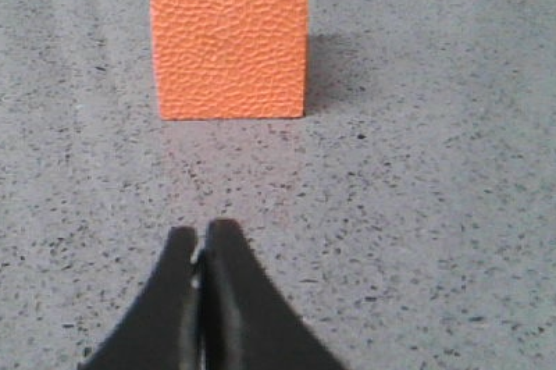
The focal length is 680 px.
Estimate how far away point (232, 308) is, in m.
0.085
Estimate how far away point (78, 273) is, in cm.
20.9
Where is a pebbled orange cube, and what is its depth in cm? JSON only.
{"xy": [228, 42], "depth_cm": 26.2}
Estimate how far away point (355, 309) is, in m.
0.194
